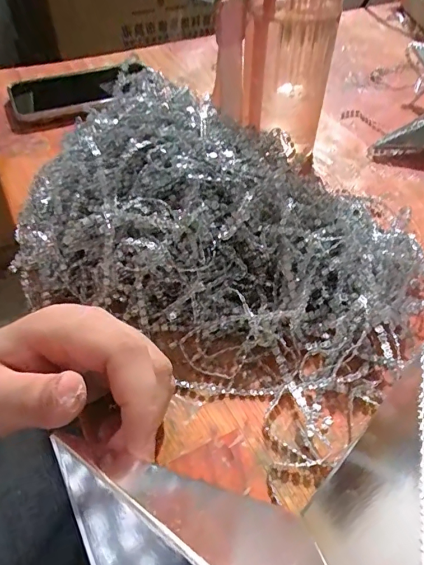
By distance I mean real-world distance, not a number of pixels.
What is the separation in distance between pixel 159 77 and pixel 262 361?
0.195 metres

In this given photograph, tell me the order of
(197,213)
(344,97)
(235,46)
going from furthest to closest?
1. (344,97)
2. (235,46)
3. (197,213)

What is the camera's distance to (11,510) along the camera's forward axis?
1.095ft

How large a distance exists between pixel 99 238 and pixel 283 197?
11.6 centimetres

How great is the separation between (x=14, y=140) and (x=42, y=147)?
2.9 cm

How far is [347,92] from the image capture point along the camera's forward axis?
49.9 centimetres

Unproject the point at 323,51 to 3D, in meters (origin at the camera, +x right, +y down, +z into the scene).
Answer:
(0.088, -0.182, 0.350)

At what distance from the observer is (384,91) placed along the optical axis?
502 millimetres

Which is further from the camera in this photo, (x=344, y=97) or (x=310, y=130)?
(x=344, y=97)

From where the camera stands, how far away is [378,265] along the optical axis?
263 millimetres

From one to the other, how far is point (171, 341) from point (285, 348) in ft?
0.237

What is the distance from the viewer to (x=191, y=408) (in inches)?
9.48

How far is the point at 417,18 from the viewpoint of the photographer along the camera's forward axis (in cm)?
63.3

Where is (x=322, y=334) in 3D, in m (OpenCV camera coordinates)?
(0.068, 0.033, 0.261)

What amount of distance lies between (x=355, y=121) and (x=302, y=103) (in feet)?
0.374

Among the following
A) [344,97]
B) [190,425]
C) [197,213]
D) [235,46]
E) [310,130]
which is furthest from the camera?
[344,97]

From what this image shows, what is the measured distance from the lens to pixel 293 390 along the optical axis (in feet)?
0.779

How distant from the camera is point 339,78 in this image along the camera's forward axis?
52.1 cm

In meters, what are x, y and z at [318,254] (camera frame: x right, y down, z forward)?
(0.066, -0.017, 0.266)

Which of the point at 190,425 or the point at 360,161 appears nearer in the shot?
the point at 190,425

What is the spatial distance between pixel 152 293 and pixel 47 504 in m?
0.207

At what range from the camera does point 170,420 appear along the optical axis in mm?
235
